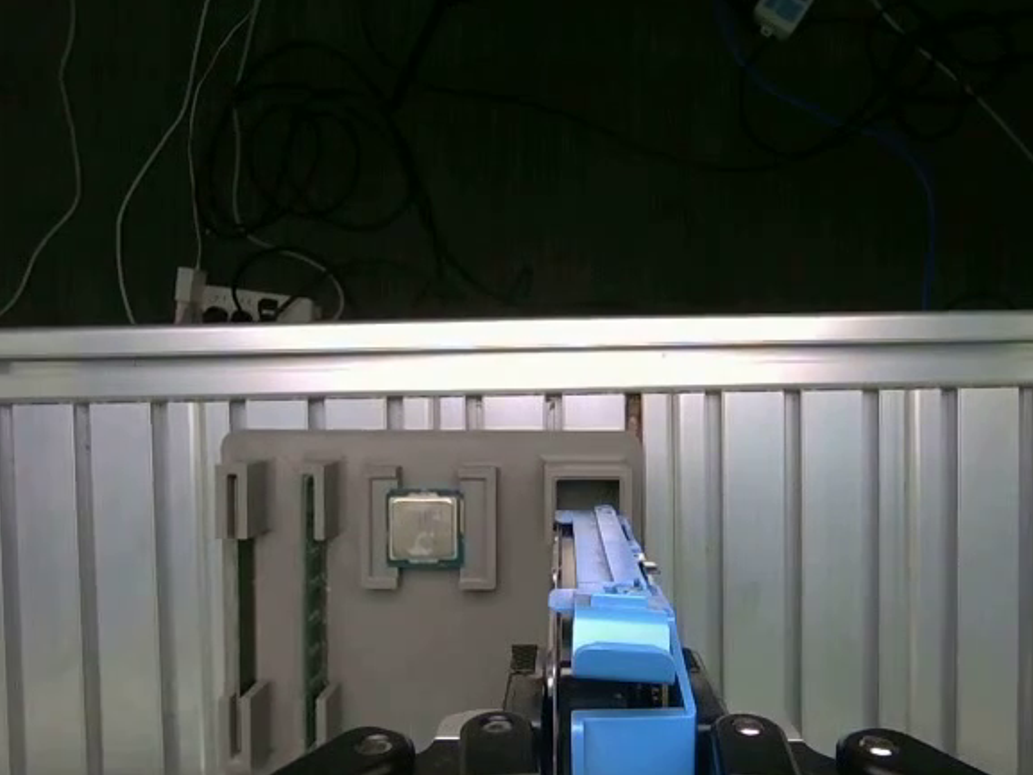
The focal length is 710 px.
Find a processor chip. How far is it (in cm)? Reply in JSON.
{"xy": [425, 530], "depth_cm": 33.6}
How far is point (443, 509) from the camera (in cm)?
33.6
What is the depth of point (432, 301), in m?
1.186
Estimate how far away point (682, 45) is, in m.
1.170
